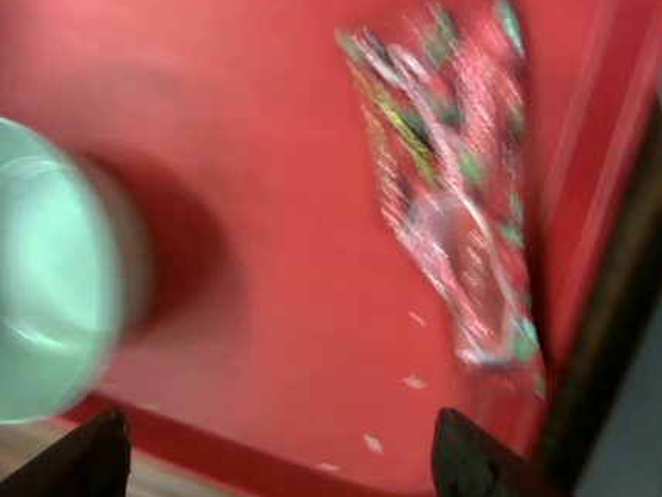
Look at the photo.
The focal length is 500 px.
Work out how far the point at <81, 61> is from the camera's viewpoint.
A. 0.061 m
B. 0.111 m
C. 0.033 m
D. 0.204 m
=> D.
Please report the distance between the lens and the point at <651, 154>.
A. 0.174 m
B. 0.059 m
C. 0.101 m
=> A.
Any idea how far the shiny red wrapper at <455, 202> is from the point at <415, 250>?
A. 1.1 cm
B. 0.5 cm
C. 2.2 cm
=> C.
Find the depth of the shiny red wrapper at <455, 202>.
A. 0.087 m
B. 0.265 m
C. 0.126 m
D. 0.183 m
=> D.
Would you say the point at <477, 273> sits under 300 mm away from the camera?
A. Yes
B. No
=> A.
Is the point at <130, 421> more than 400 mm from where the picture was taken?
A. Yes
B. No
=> B.
